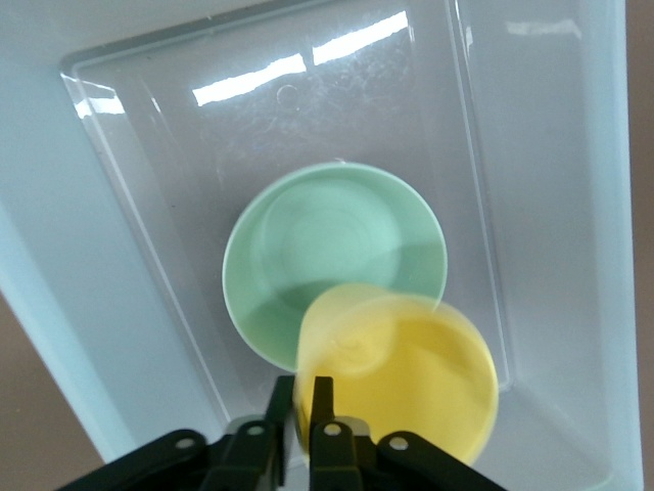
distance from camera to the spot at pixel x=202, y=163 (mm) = 233
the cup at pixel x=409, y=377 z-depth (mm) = 199
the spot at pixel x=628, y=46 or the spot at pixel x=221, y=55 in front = spot at pixel x=221, y=55
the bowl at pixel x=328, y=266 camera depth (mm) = 260
